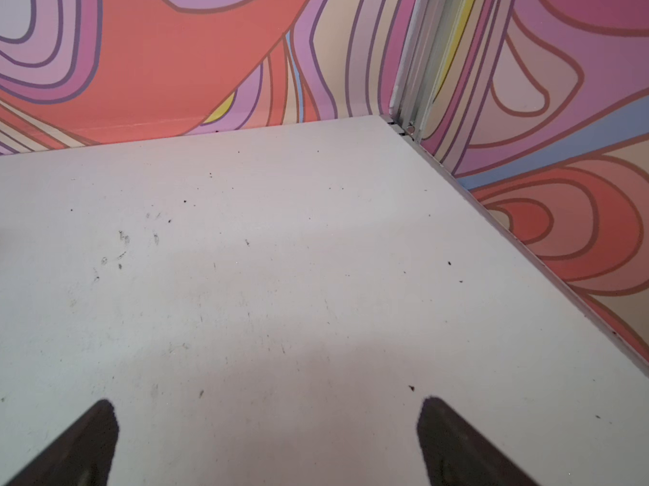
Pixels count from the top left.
Taking the surface at (488,468) as the reference, how far behind it is the surface at (553,149) in depth? Answer in inches. Roughly is fine.
10
Of the surface at (6,5) and the surface at (251,384), which lies nearer to the camera?
surface at (251,384)
What's the range from the camera to the surface at (393,295)? Answer in inches. Roughly is fine.
9
